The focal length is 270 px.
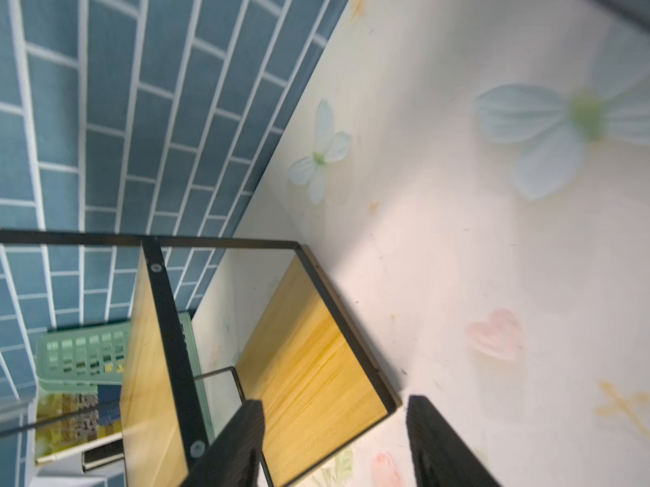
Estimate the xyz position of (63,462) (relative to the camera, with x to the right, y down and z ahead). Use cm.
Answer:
(-59.8, 46.8, 61.7)

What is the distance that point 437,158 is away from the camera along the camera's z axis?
0.759 feet

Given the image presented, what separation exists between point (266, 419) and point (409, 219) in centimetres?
36.3

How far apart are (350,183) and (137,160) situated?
288 millimetres

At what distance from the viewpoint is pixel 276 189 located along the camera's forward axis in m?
0.422

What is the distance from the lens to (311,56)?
1.146 feet

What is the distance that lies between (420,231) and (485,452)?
0.164 metres

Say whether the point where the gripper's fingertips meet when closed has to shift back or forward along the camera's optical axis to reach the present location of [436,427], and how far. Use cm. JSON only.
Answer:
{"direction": "back", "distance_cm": 1.8}

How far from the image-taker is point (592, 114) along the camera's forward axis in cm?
16.1

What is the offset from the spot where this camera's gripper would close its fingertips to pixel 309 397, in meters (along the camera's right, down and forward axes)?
(-0.021, 0.128, 0.247)

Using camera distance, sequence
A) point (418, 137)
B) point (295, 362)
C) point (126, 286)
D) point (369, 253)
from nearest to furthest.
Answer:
point (418, 137) < point (369, 253) < point (295, 362) < point (126, 286)

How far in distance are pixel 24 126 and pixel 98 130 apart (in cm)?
6.1

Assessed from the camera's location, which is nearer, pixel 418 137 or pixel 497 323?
pixel 497 323

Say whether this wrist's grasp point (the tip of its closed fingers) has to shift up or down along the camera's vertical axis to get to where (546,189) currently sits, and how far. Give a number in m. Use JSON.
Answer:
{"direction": "up", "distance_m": 0.085}

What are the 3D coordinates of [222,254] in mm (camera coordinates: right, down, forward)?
(-218, 23, 584)

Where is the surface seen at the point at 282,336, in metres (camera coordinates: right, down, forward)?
(-0.060, 0.124, 0.385)

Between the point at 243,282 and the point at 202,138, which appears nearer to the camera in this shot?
the point at 202,138

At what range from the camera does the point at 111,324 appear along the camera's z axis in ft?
2.042

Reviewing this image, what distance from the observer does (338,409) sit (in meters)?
0.302

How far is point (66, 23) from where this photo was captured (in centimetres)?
24.5

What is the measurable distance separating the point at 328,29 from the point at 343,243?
0.241 m

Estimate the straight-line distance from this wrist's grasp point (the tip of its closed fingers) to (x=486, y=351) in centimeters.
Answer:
16.0

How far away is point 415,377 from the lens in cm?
24.2

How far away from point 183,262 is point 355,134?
17.32 inches

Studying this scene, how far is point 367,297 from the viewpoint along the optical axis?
0.931ft

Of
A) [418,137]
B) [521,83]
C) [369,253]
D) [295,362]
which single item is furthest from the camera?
[295,362]

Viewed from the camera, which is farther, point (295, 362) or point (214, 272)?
point (214, 272)
